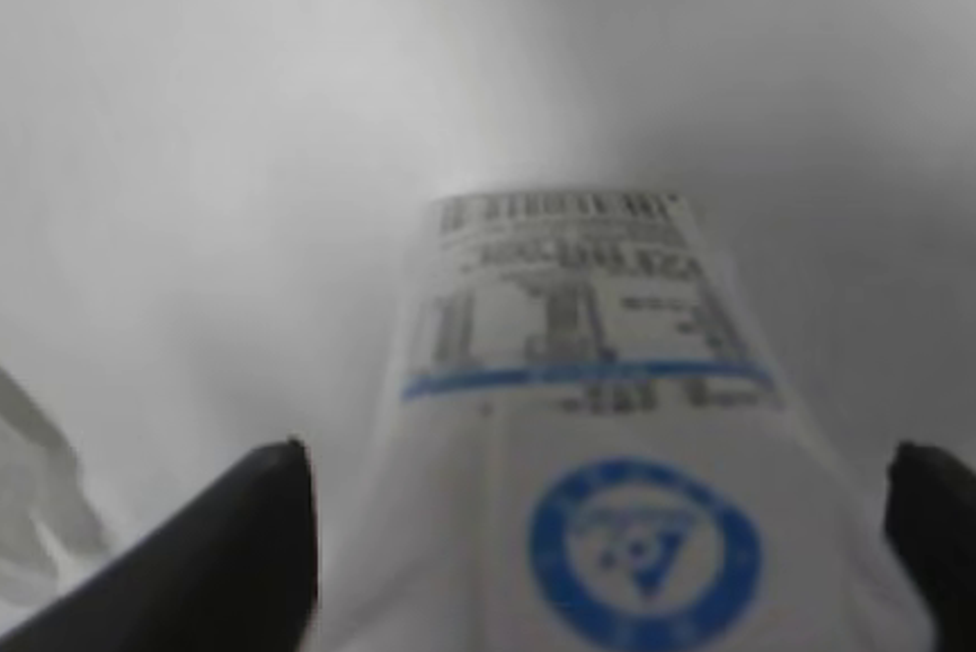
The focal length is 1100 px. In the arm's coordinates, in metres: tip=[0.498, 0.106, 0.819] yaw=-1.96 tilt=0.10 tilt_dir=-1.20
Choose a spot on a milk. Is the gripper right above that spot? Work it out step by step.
Milk: pixel (609, 492)
Going straight down, the gripper lands at: (571, 334)
Error right in the picture ≈ -0.003 m
Error up in the picture ≈ 0.028 m, after correcting for the viewing angle (in raw pixels, the point is below the landing spot)
Picture right, in the arm's axes = (cos(yaw), sin(yaw)) = (cos(-1.96), sin(-1.96)) = (-0.379, -0.925)
Picture up, in the arm's axes = (-sin(yaw), cos(yaw)) = (0.925, -0.379)
Move = error right × picture right + error up × picture up = -0.003 × (-0.379, -0.925) + 0.028 × (0.925, -0.379) = (0.027, -0.008) m
Goal = tip + move = (0.498, 0.106) + (0.027, -0.008) = (0.525, 0.098) m
Length of the move = √(0.027² + (-0.008)²) = 0.028 m
Lined up (within 0.02 m)? 0.028 ≥ 0.02, so no
